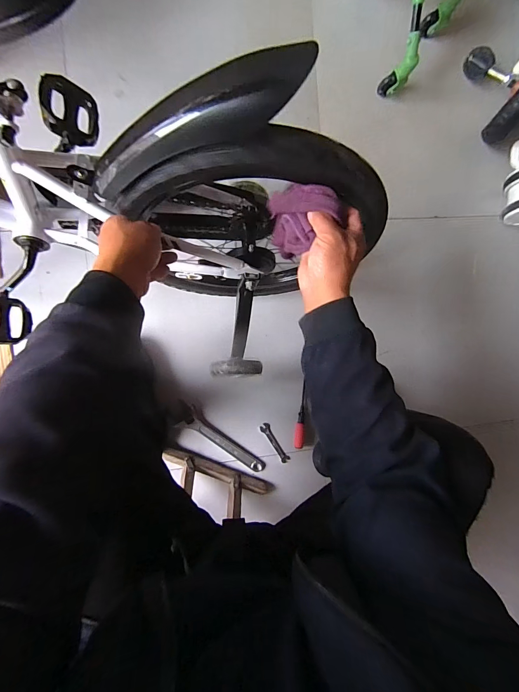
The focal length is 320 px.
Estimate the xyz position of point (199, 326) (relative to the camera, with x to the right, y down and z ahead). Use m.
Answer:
(-0.148, -0.048, 0.803)

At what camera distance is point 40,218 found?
472mm

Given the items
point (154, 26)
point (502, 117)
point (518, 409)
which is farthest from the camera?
point (518, 409)

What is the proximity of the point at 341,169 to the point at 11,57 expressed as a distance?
2.575ft

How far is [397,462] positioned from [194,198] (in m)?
0.467

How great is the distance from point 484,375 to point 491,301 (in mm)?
222

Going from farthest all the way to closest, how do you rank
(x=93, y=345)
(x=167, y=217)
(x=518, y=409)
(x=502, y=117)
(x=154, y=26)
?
(x=518, y=409) > (x=502, y=117) > (x=154, y=26) > (x=167, y=217) > (x=93, y=345)

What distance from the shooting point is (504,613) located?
262 mm

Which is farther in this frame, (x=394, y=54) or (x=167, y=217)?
(x=394, y=54)

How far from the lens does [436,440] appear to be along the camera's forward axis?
1.222 ft

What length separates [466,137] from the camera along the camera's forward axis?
2.824 ft

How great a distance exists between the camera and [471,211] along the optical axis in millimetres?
918

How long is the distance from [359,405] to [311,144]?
0.294 meters

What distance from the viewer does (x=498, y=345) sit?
0.961 metres

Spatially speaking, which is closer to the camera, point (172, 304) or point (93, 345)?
point (93, 345)

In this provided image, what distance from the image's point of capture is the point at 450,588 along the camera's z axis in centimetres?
28.1

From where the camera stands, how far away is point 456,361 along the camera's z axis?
3.180 feet

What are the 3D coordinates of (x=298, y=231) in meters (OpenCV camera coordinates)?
(0.053, -0.153, 0.435)

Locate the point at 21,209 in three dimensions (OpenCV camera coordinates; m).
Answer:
(-0.324, -0.186, 0.440)

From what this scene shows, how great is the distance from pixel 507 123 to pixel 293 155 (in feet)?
2.570

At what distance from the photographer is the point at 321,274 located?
39.8cm

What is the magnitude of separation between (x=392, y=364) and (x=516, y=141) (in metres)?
0.677

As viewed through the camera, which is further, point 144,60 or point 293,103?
point 293,103
